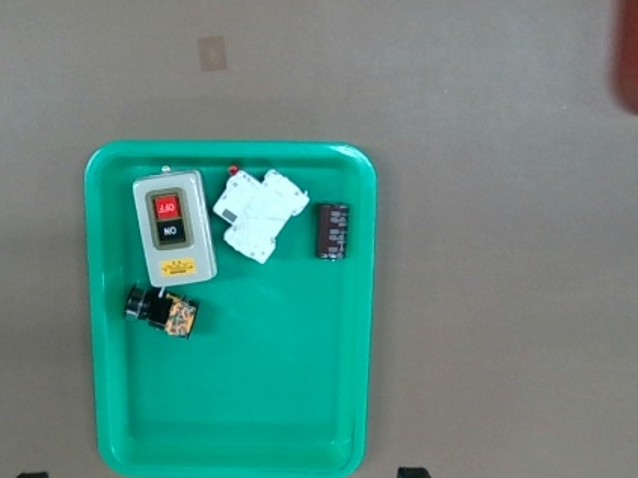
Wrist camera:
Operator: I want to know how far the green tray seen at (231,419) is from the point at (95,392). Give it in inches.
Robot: My estimate is 5.5 inches.
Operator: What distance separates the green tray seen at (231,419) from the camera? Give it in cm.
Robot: Around 58.8 centimetres.
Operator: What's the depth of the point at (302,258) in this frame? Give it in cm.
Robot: Roughly 56.5 centimetres.
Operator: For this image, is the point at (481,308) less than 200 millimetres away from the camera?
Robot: no
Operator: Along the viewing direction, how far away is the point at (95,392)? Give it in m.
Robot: 0.543 metres or so.
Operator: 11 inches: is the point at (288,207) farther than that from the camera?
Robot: yes
